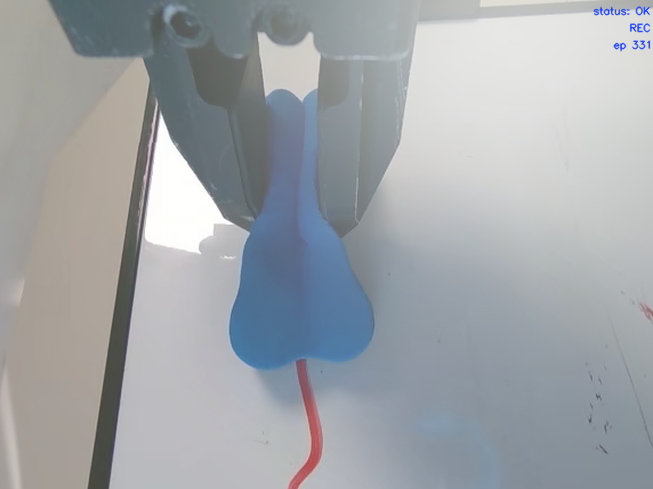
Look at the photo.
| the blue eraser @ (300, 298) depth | 0.105 metres |
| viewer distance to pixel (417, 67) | 0.173 metres |
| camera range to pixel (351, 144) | 0.085 metres |
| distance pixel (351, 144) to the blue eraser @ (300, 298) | 0.039 metres |
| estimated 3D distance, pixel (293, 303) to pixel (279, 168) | 0.033 metres |
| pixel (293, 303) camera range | 0.105 metres |
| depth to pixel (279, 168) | 0.109 metres |
